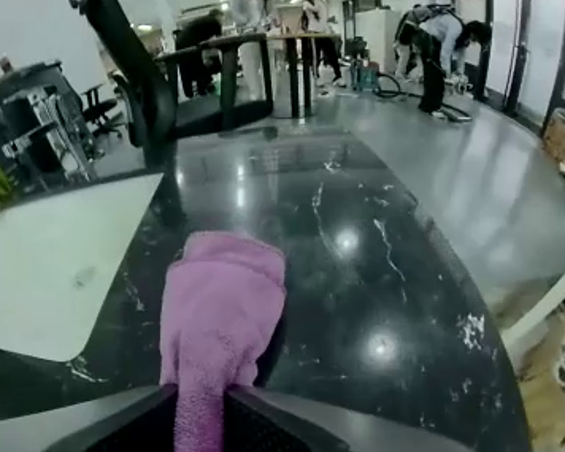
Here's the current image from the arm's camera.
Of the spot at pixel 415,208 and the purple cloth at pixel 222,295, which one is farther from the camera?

The spot at pixel 415,208, it's more distant.

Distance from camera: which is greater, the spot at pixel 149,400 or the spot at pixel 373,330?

Farther: the spot at pixel 373,330

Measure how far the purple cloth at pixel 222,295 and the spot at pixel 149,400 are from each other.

Roughly 6.0 cm in a straight line.

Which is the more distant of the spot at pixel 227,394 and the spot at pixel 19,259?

The spot at pixel 19,259 is deeper.

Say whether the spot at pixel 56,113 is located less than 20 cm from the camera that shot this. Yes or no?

no

